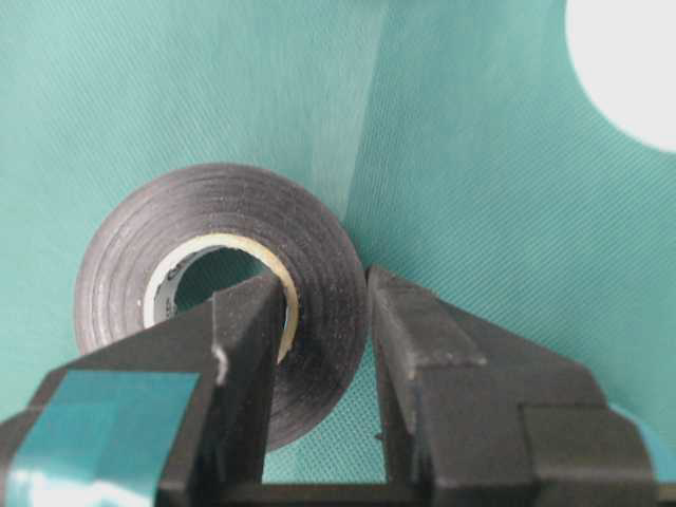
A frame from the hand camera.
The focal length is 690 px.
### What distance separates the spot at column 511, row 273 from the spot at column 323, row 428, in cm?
The distance is about 7.1 centimeters.

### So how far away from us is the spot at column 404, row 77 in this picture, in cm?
Its depth is about 20.4 centimeters.

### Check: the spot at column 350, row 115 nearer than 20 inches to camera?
Yes.

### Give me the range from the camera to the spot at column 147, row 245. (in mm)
I'd say 163 millimeters.

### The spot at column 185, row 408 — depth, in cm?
I'd estimate 8.0 centimeters.

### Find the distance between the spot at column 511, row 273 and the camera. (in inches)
That's 7.9 inches.

